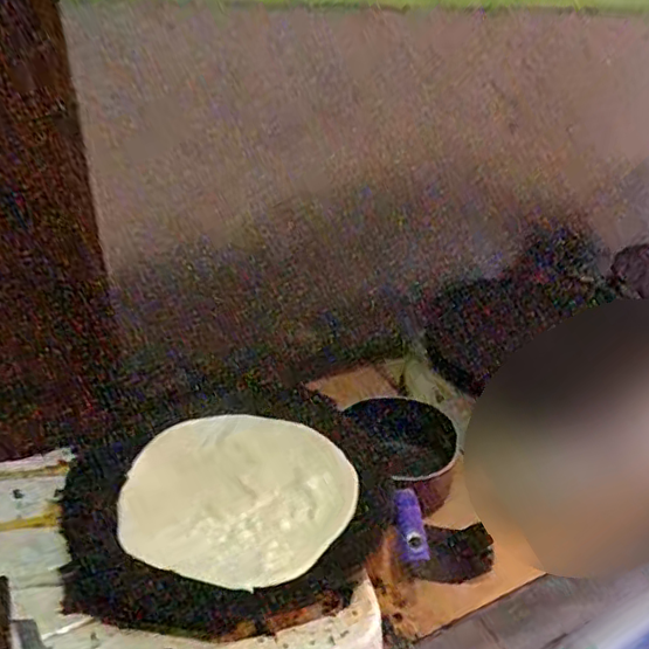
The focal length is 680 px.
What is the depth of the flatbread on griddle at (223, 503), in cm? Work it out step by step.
Endpoints: (117, 503), (358, 503)
True span ≈ 25.4 cm
Apparent span = 358 − 117 = 241 px
Distance from the camera = focal length × true span / apparent span = 680 × 25.4 / 241 = 71.7 cm
